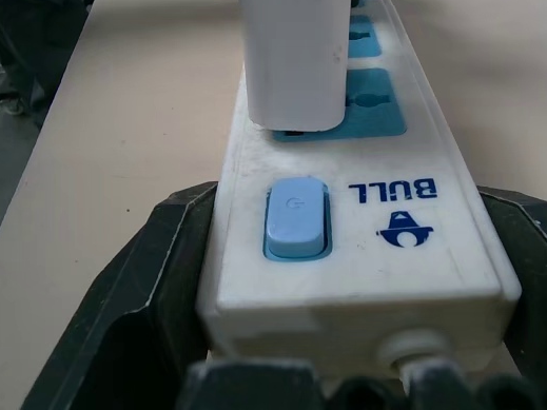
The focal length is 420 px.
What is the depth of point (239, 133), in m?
0.102
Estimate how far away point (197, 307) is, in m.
0.068
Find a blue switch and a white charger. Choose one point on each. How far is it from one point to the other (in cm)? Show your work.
Blue switch: pixel (295, 216), depth: about 7.7 cm
White charger: pixel (295, 10), depth: about 7.7 cm
Gap in the image plane: about 3.8 cm
Depth gap = 7.7 - 7.7 = 0.0 cm
Distance = sqrt(gap in the image plane^2 + depth gap^2) = sqrt(3.8^2 + 0.0^2) = 3.8 cm
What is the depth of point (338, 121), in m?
0.097
